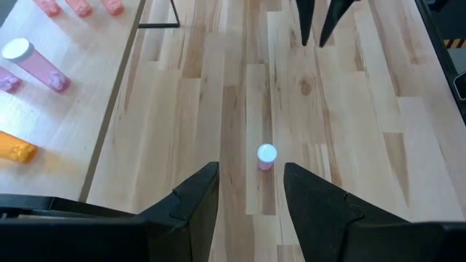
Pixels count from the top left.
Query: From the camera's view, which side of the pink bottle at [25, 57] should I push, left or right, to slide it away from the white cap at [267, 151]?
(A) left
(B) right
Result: (B)
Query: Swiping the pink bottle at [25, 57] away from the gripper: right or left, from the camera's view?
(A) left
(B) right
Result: (A)
